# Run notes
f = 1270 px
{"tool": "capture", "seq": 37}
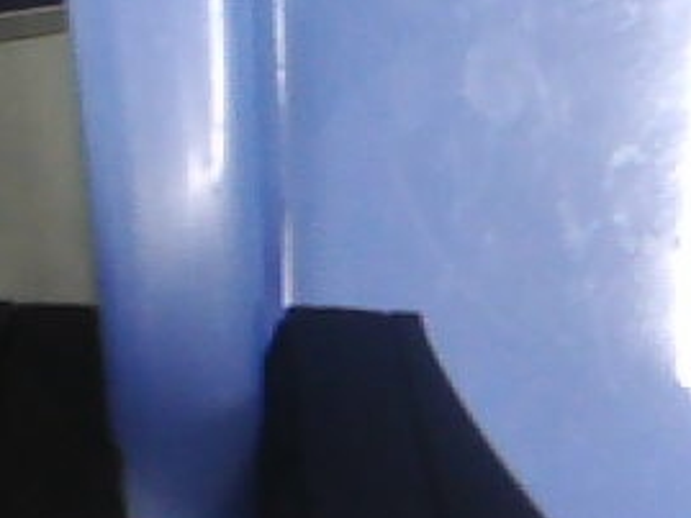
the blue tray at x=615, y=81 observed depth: 17.4 centimeters.
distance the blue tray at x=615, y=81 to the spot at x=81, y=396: 10.4 centimeters.
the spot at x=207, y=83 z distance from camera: 9.6 centimeters.
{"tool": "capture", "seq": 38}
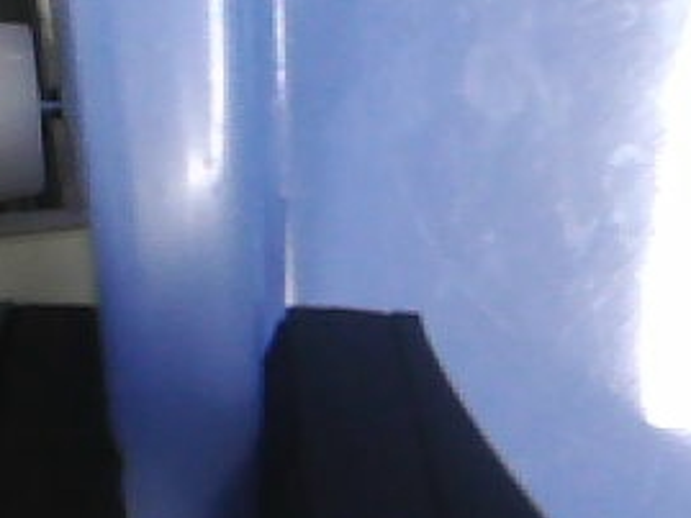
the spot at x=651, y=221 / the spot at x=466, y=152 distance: 2.9 centimeters.
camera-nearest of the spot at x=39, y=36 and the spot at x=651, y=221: The spot at x=651, y=221.
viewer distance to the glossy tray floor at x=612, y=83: 18.4 centimeters.
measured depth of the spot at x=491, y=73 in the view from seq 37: 17.2 centimeters.
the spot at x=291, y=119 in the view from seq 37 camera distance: 17.8 centimeters.
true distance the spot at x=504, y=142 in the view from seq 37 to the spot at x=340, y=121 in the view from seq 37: 2.2 centimeters.
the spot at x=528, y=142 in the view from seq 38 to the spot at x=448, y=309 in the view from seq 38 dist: 2.6 centimeters.
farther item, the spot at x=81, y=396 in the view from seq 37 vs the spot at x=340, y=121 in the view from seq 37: The spot at x=340, y=121 in the view from seq 37.
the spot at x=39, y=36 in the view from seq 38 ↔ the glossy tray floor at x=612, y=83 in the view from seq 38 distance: 10.5 centimeters.
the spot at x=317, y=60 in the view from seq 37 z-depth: 17.4 centimeters.
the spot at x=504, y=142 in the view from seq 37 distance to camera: 17.5 centimeters.
